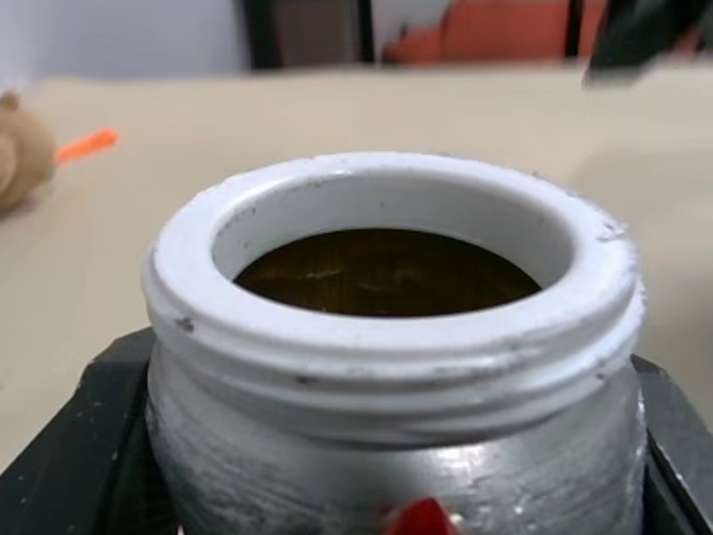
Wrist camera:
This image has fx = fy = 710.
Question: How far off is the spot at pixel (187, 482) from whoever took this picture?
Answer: About 62 mm

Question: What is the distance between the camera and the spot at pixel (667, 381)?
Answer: About 76 mm

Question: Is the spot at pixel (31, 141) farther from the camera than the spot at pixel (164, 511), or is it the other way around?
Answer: The spot at pixel (31, 141)

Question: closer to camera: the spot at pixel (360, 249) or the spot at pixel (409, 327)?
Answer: The spot at pixel (409, 327)

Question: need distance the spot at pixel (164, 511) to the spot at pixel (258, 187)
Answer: About 36 mm

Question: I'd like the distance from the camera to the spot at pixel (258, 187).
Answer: About 73 mm

